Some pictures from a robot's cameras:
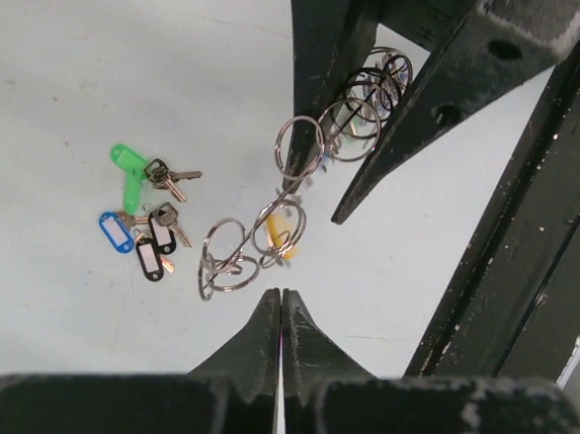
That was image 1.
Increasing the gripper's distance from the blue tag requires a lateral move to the right.
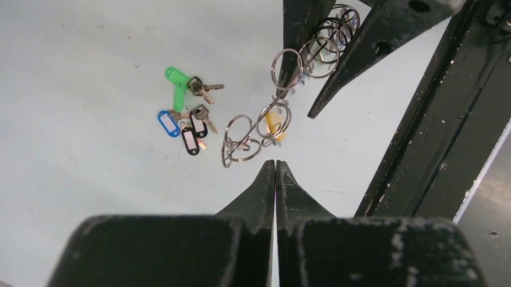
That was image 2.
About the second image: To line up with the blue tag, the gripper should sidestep left.
